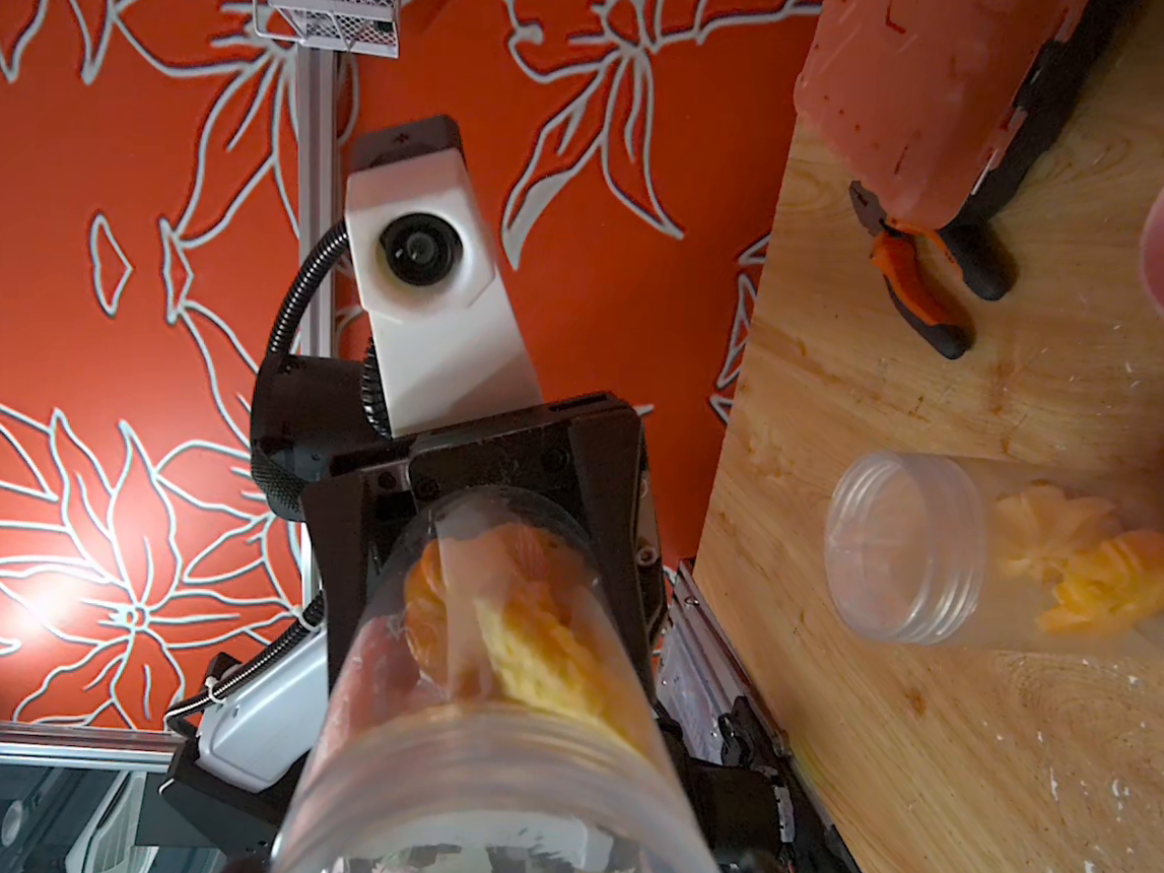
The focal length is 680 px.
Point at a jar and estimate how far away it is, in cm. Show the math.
Pixel: (991, 554)
Edges: (1049, 651), (1060, 469)
Apparent span = sqrt((1060 - 1049)^2 + (651 - 469)^2) = 182 px
Real span ≈ 6.1 cm
Distance = focal length * real span / apparent span = 680 * 6.1 / 182 = 22.8 cm
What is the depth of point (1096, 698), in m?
0.284
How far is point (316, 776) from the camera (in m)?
0.092
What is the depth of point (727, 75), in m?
0.619
